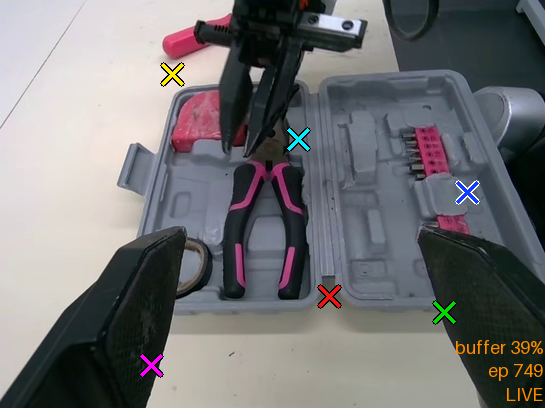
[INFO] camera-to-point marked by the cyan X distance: 260 mm
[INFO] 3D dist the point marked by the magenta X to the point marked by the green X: 73 mm
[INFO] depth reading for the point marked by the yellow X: 345 mm
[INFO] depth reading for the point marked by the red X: 205 mm
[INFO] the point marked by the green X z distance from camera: 88 mm
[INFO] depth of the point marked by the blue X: 224 mm
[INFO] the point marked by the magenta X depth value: 72 mm
